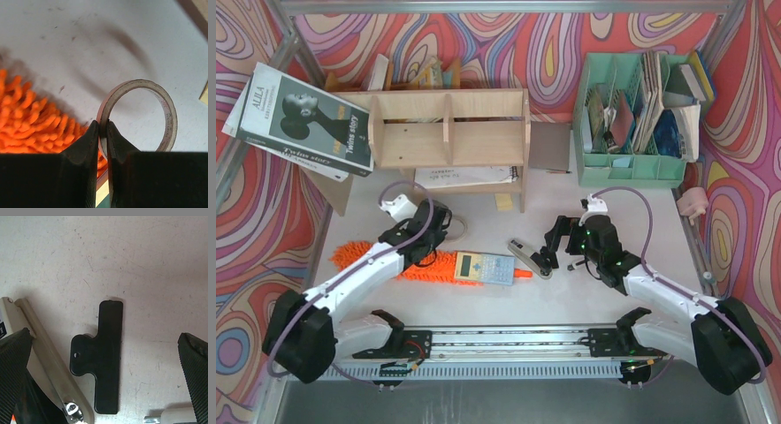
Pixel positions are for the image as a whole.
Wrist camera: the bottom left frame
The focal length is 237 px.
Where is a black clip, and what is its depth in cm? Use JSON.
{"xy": [101, 366], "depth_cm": 21.1}
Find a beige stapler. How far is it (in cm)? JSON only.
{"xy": [45, 353], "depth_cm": 23.4}
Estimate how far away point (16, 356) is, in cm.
12.0
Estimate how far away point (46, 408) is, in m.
0.178
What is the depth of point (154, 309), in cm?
20.9
